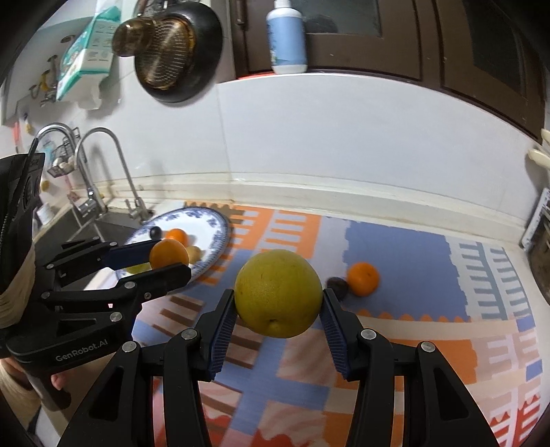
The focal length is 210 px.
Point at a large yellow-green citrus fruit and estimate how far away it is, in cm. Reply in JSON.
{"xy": [278, 293], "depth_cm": 9.3}
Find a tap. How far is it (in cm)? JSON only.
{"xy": [121, 157], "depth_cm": 34.2}
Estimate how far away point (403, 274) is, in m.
0.253
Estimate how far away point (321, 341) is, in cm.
19.8
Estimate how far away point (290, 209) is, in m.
0.403
